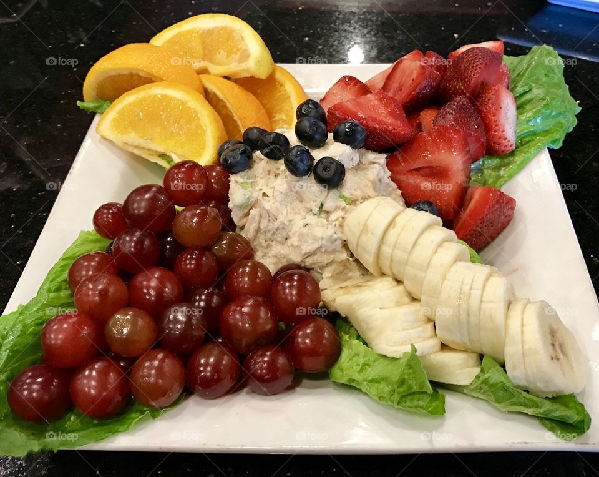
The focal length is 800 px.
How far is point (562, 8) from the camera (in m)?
0.518
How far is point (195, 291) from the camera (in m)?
0.312
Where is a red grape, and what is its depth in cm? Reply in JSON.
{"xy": [40, 393], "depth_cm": 27.9}
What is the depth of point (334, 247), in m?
0.325
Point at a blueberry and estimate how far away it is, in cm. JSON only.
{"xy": [350, 134], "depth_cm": 33.3}
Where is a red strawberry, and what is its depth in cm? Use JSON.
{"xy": [433, 168], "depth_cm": 35.6}
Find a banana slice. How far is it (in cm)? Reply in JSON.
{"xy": [551, 353], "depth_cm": 28.2}
